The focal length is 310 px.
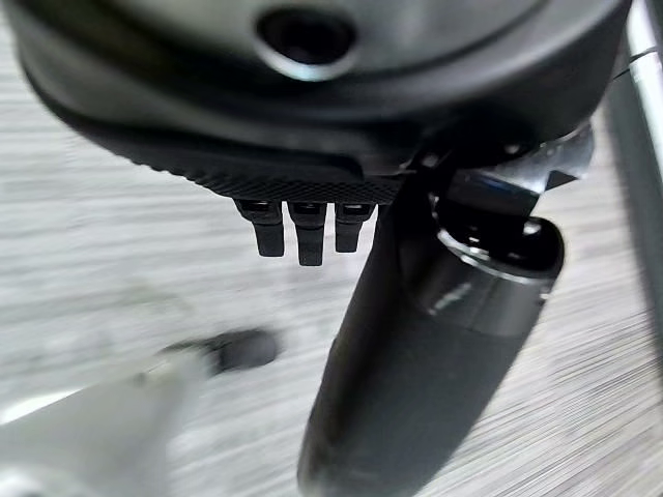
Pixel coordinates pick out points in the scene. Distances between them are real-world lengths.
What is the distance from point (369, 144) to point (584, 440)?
3.657ft

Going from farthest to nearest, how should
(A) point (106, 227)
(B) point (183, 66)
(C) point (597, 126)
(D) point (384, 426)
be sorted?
(C) point (597, 126)
(A) point (106, 227)
(D) point (384, 426)
(B) point (183, 66)

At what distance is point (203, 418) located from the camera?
53.3 cm

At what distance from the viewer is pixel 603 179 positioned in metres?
0.961

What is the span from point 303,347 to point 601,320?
0.868m

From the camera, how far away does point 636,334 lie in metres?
0.946

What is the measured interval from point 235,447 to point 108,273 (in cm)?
36.5

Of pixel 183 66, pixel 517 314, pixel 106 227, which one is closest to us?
pixel 183 66

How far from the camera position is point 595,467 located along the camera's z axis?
0.835 m

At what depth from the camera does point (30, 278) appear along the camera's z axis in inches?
18.85

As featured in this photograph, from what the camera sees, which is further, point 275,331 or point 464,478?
point 464,478

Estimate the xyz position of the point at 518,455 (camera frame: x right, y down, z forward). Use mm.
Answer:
(412, 467, 750)

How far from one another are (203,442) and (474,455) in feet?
1.890

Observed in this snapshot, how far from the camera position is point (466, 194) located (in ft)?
0.229

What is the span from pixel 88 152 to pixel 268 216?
583 mm

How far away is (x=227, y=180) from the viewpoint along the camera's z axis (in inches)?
3.29

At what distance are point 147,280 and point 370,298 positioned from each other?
0.554m

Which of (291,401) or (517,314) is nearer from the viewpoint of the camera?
(517,314)

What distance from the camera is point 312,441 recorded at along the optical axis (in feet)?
0.358

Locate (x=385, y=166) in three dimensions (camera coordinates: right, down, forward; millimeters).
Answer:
(9, -22, 72)

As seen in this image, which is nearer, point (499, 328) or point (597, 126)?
point (499, 328)

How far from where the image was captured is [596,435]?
847 millimetres

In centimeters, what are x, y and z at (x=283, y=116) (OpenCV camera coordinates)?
(-1.2, -2.7, 5.8)
